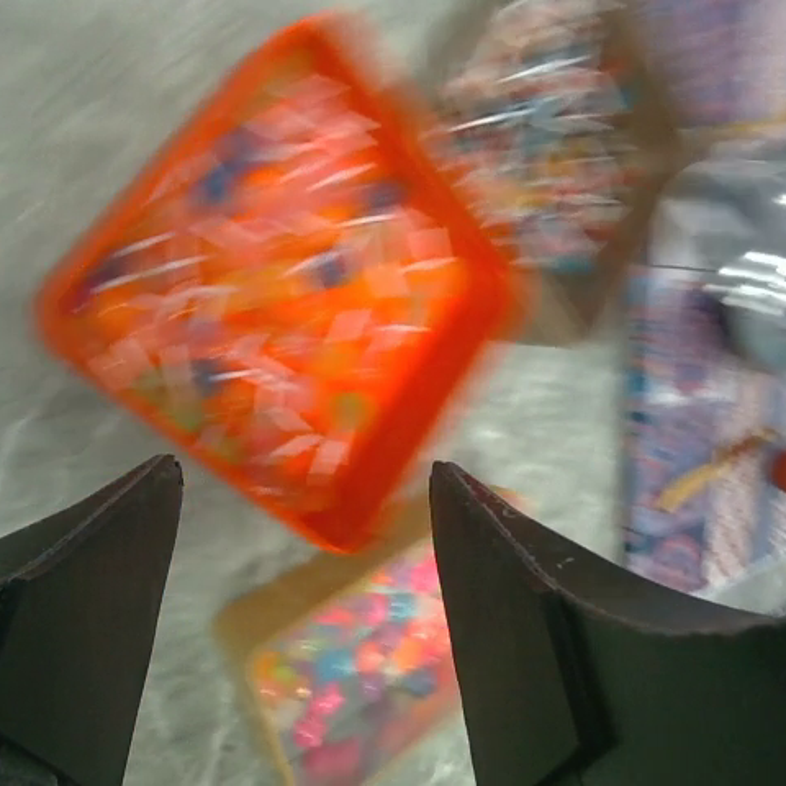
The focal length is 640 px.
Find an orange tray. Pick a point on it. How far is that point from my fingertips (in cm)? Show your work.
Where the fingertips would meet: pixel (304, 473), depth ≈ 14.9 cm
Orange tray: pixel (287, 295), depth ≈ 33.2 cm
Forward = object depth - fingertip depth = 33.2 - 14.9 = 18.3 cm
Right of the fingertips ≈ -1.6 cm
Down from the fingertips ≈ -7.0 cm
Distance = √(forward² + right² + down²) = √(18.3² + (-1.6)² + (-7.0)²) = 19.7 cm
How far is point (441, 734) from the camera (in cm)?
45.0
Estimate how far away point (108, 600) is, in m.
0.101
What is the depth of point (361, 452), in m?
0.362
